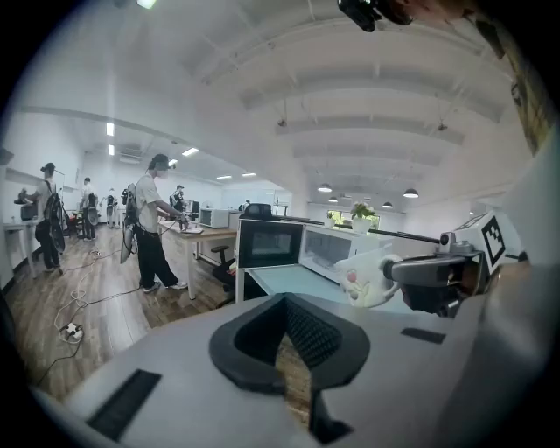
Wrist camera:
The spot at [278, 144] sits three hundred ninety-eight centimetres from the camera.
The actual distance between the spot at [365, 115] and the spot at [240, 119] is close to three hundred two centimetres.
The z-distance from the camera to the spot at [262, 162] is three hundred seventy-one centimetres.
